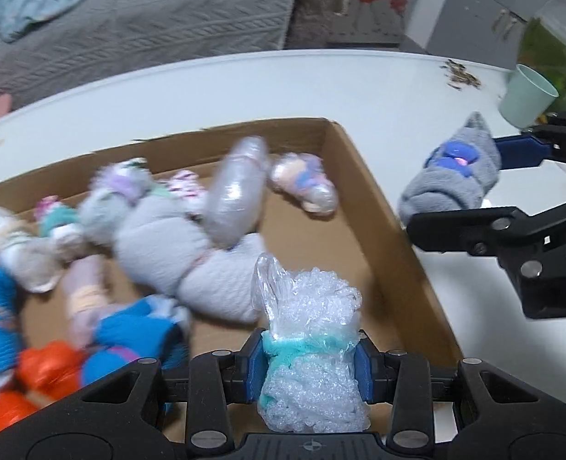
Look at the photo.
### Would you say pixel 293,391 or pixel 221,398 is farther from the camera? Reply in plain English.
My answer is pixel 293,391.

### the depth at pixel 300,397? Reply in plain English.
Roughly 11 centimetres.

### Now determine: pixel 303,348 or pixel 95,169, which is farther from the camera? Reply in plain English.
That would be pixel 95,169.

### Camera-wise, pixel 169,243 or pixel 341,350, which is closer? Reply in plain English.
Pixel 341,350, it seems.

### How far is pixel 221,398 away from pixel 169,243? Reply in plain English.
~12 centimetres

